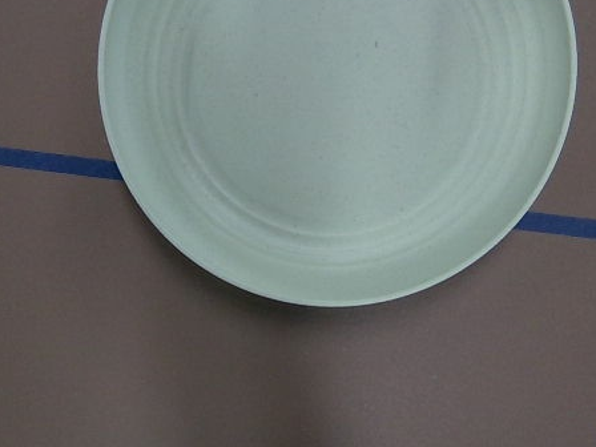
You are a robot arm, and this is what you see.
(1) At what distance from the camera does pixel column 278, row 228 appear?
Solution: 32.2 cm.
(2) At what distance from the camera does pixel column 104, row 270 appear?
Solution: 33.8 cm.
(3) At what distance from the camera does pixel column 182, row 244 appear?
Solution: 30.1 cm.
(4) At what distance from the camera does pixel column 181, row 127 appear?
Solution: 31.6 cm.
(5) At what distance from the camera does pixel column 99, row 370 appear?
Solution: 34.4 cm.
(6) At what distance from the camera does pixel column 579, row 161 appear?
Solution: 32.0 cm.
